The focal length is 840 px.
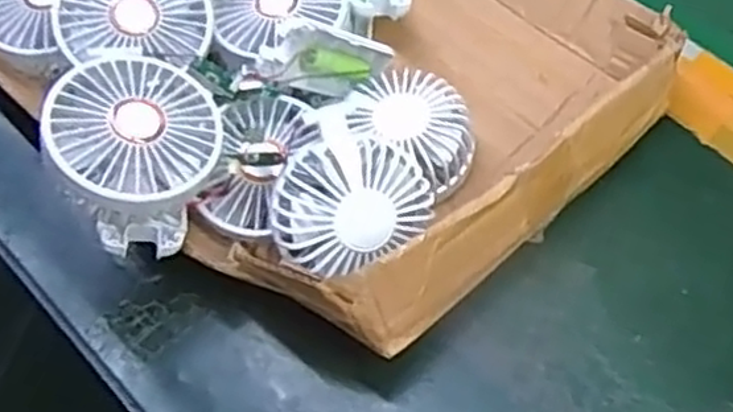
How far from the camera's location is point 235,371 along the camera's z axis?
0.490m

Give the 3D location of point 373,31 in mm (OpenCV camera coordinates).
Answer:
(5, -124, 590)

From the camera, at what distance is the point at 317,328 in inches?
19.75

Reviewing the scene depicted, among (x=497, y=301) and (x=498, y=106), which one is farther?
(x=498, y=106)

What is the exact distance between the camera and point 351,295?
42.9 cm

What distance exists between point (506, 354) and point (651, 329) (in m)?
0.090

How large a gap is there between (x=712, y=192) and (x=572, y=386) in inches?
6.59

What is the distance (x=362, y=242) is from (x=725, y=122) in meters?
0.280

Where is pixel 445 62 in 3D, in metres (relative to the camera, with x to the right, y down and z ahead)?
(0.057, -0.101, 0.587)

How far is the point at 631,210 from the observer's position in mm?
531

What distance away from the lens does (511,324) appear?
19.51 inches

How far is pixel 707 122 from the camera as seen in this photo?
1.834 feet

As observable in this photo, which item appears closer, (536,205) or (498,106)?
(536,205)

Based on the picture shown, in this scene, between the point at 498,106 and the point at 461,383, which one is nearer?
the point at 461,383

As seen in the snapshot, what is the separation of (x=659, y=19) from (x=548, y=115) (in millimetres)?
97

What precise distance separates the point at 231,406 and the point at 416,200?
0.496ft

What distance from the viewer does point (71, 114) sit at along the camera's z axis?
0.447m

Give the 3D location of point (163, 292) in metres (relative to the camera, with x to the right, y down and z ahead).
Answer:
(-0.118, 0.050, 0.514)

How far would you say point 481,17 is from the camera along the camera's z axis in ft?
1.978

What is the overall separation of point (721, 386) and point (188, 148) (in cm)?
32.8

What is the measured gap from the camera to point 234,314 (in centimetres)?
50.2
